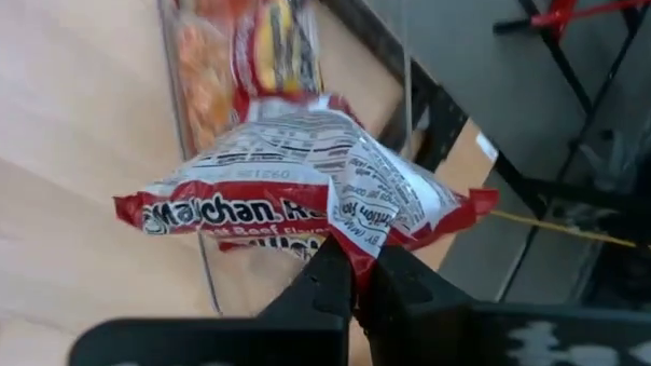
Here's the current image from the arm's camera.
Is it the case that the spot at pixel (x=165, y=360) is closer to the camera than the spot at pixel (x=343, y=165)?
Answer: yes
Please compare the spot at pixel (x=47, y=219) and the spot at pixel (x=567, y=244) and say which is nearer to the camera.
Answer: spot at pixel (x=47, y=219)
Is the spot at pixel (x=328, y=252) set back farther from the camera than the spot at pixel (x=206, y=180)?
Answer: no
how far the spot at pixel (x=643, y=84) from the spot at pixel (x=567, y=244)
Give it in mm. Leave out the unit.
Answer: 1138
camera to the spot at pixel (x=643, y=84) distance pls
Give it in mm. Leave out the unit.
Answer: 2265
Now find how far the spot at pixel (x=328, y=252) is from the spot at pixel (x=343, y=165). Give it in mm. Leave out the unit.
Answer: 31
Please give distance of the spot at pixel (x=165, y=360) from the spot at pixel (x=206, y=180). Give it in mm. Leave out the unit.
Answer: 85
